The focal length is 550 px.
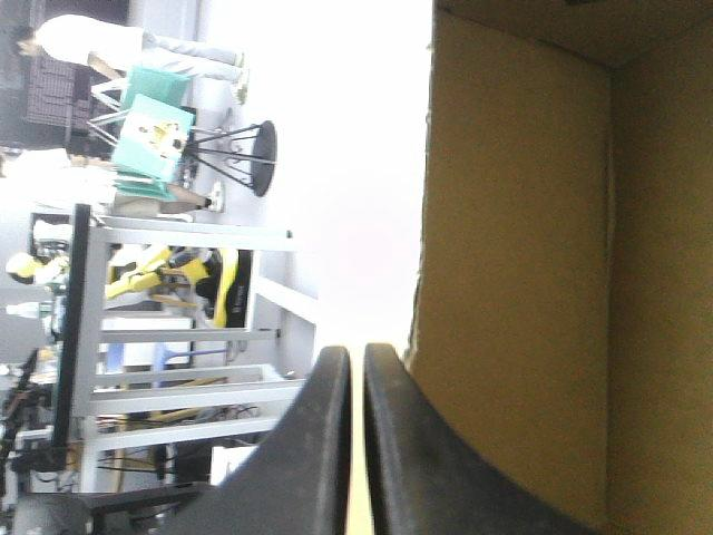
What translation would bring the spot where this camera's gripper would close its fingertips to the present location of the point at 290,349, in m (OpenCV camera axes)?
(-0.348, 0.582, 2.967)

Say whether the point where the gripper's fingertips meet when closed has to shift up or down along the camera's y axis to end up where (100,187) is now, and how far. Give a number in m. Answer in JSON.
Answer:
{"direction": "up", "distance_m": 0.346}

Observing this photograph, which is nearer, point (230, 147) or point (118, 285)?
point (118, 285)

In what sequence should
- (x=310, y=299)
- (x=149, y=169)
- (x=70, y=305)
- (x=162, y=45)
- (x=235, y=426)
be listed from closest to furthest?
(x=70, y=305) → (x=235, y=426) → (x=310, y=299) → (x=149, y=169) → (x=162, y=45)

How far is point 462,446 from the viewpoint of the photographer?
0.078 m

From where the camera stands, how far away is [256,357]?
11.326 ft

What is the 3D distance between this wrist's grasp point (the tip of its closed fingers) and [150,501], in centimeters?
166.9

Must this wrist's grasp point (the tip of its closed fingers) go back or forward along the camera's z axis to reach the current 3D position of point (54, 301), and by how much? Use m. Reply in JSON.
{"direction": "forward", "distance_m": 1.818}

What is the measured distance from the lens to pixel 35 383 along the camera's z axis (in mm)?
2302

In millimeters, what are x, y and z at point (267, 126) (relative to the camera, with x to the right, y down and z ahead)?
(-570, -771, 3735)

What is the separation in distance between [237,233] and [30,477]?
131.4 cm

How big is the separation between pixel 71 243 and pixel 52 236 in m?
1.455

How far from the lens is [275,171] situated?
355.6cm

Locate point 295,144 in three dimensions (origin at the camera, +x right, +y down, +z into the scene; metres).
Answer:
(-0.336, -0.573, 3.288)

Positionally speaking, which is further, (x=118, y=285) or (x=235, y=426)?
(x=118, y=285)

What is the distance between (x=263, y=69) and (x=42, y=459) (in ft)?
9.441

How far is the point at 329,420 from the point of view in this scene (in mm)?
85

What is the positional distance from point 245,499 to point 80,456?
87.45 inches

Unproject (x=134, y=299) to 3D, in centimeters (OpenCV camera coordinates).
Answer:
(-161.1, 43.8, 409.9)

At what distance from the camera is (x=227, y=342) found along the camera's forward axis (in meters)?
3.615

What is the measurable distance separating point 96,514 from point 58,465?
1.609 ft

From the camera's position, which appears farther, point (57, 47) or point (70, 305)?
point (57, 47)

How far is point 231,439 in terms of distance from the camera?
7.815 ft

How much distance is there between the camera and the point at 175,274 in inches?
152.74

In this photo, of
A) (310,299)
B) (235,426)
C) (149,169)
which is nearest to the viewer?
(235,426)

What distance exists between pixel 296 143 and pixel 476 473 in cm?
327.5

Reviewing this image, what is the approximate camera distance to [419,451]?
76mm
